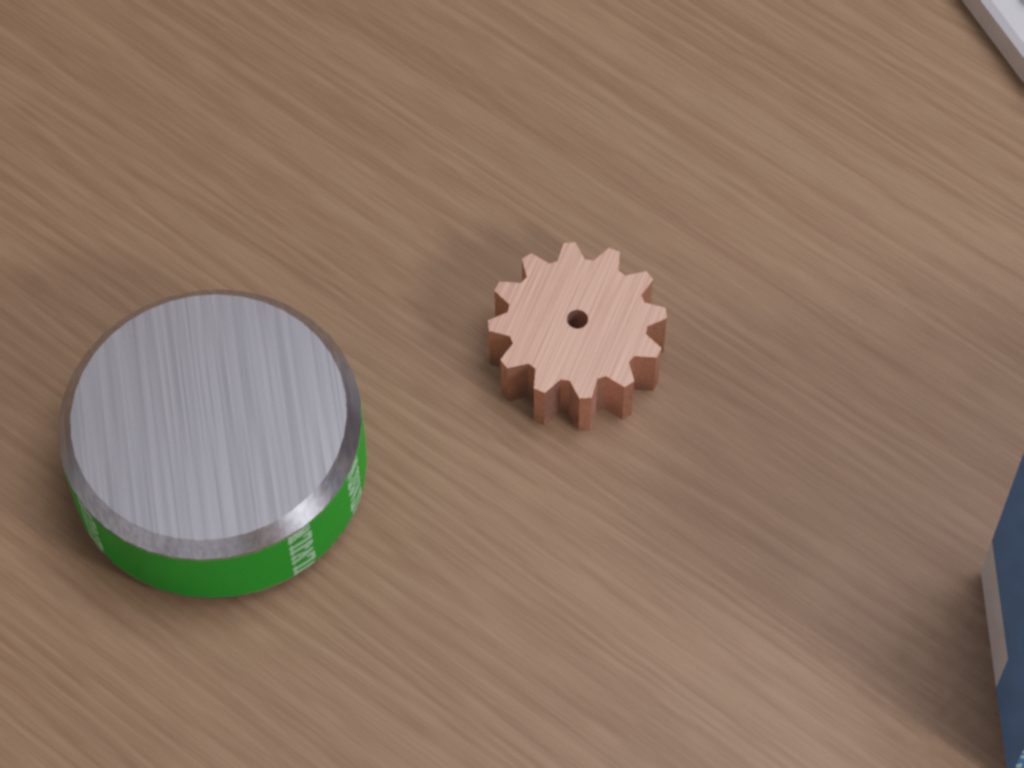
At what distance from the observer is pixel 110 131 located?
0.840 m

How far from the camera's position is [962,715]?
0.749 meters

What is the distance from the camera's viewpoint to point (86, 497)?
2.445ft

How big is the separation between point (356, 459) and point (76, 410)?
79 mm

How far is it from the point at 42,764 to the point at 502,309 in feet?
0.609

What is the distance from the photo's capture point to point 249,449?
2.458 ft

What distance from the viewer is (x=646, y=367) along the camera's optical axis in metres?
0.784

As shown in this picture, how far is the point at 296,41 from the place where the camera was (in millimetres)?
856

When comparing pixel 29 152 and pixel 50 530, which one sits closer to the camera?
pixel 50 530

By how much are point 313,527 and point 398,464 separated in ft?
0.152

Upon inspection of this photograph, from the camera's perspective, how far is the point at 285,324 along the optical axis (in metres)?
0.768

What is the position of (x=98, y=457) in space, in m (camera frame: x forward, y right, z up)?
(0.748, -0.114, -0.020)

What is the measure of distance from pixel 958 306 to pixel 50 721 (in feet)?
0.959

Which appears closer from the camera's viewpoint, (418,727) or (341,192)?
(418,727)

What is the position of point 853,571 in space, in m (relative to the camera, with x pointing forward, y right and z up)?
(0.769, 0.097, -0.053)

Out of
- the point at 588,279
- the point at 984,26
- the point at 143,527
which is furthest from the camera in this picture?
the point at 984,26

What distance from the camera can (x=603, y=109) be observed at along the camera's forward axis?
843mm

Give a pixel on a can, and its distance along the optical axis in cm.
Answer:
[214,443], 75.0 cm
